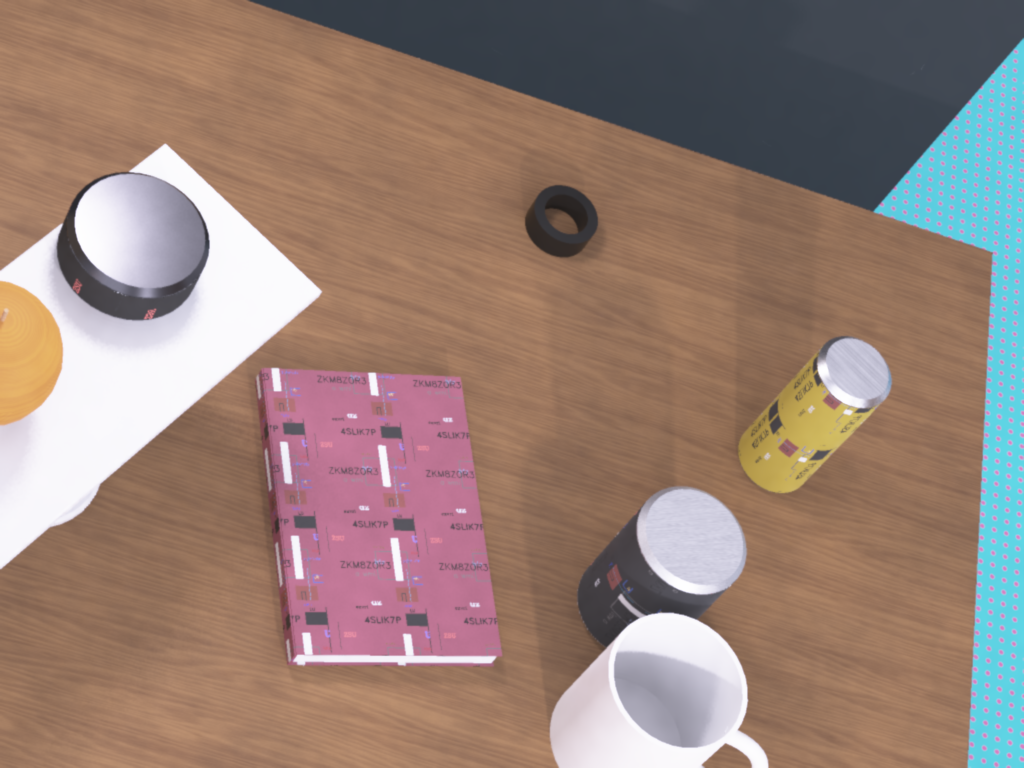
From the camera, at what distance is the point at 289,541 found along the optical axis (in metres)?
1.800

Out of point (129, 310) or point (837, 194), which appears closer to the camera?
point (129, 310)

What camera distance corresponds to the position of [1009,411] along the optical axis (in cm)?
297.9

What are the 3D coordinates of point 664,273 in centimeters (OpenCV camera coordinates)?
(10.7, -7.8, 202.7)

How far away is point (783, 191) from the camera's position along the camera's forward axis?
2101 millimetres

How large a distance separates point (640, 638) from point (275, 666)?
0.227 m

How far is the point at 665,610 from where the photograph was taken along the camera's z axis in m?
1.802

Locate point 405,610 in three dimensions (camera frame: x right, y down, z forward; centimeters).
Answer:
(-6.7, 14.2, 180.5)

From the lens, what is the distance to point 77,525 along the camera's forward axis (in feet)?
5.814

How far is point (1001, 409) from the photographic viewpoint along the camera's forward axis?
2977 mm

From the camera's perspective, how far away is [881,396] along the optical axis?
1.870m

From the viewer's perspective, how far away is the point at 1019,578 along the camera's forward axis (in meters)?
2.880

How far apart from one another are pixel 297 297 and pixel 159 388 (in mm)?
112

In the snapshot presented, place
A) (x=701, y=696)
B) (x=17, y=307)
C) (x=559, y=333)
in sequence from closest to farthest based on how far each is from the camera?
1. (x=17, y=307)
2. (x=701, y=696)
3. (x=559, y=333)

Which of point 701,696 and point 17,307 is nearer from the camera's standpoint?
point 17,307

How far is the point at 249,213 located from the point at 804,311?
1.341 ft

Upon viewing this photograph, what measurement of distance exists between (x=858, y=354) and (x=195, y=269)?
0.459m
